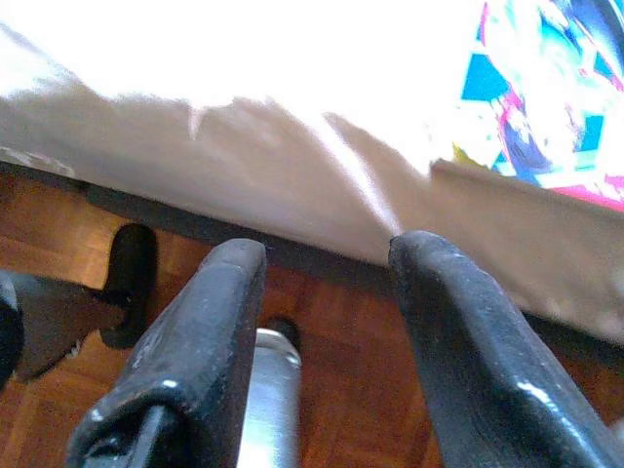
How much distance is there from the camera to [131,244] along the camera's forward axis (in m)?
0.66

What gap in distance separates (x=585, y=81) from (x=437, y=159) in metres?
0.11

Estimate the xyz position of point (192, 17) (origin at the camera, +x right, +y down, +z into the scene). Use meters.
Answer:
(-0.074, -0.137, 0.248)

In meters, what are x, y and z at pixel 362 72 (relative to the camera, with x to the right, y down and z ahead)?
(0.034, -0.101, 0.248)

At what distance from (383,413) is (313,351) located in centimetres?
16.7

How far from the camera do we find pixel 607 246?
10.76 inches

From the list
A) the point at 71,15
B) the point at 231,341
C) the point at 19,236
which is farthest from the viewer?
the point at 19,236

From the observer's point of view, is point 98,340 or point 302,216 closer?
point 302,216

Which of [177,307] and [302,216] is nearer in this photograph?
[177,307]

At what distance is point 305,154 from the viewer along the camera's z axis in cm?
27.7

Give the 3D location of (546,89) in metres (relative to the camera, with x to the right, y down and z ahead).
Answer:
(0.154, -0.092, 0.250)

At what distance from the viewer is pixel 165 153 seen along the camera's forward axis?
29.0cm

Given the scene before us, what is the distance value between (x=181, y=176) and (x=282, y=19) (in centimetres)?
13.5

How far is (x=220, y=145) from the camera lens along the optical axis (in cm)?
28.3

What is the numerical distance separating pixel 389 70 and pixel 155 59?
0.15 m

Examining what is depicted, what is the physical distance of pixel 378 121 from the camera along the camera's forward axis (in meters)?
0.25

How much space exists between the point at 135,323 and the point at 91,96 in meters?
0.48

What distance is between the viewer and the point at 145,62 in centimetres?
25.2

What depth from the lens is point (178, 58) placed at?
24.8cm

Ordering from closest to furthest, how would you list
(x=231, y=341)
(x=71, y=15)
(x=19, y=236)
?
(x=231, y=341), (x=71, y=15), (x=19, y=236)

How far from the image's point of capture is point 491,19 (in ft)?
0.84

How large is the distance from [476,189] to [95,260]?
64.9cm
